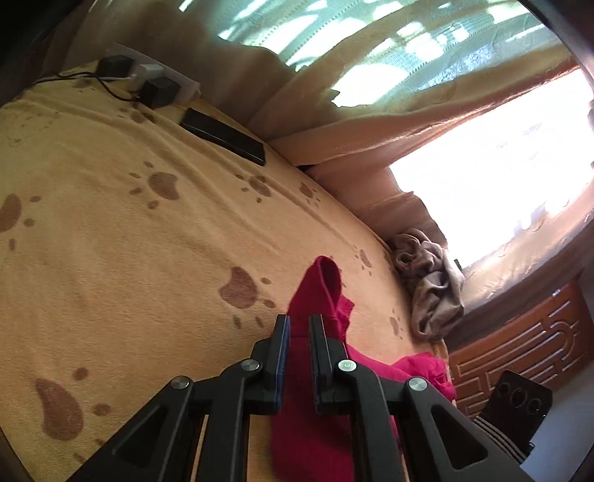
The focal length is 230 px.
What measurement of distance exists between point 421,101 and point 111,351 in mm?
542

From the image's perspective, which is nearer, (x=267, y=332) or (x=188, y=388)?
(x=188, y=388)

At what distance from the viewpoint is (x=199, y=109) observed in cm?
31.9

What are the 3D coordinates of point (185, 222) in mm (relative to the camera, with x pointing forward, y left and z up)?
(205, 112, 37)

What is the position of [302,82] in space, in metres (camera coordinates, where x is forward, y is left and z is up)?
(0.314, -0.005, 0.314)

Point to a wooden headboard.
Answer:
(520,345)

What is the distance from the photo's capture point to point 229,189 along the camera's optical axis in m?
0.279

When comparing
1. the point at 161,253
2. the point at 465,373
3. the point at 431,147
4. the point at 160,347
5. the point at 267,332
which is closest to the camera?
the point at 160,347

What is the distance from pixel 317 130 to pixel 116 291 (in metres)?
0.391

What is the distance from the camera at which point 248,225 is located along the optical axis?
0.883 ft

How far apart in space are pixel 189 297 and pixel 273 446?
0.143m

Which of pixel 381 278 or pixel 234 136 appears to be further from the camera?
pixel 381 278

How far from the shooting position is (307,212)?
391mm

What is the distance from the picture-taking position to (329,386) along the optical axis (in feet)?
0.231

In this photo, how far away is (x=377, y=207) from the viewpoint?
55.4 cm

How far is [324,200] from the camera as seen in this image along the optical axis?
47.1cm

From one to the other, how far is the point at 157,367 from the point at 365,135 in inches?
16.44

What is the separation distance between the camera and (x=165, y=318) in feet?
0.490

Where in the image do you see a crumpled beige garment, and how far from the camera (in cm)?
[433, 286], 46.1 cm
